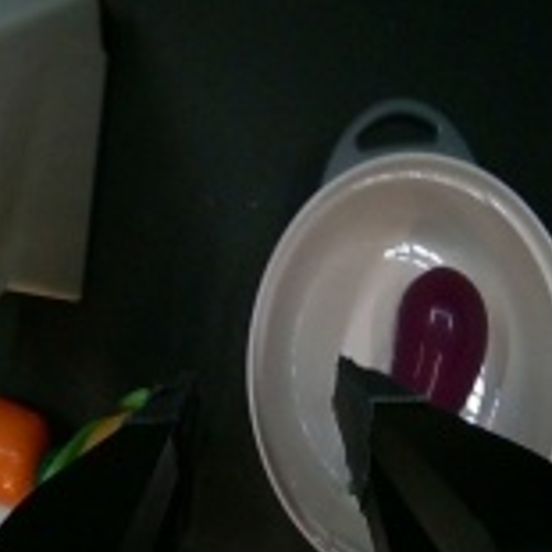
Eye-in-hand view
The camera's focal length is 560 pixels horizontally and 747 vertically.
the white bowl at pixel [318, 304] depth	9.3 inches
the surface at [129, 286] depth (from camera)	10.1 inches
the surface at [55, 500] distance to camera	3.3 inches
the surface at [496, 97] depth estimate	9.7 inches
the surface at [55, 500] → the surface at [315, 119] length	7.6 inches
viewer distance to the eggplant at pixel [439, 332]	8.4 inches
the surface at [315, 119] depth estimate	10.0 inches
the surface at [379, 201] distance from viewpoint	8.7 inches
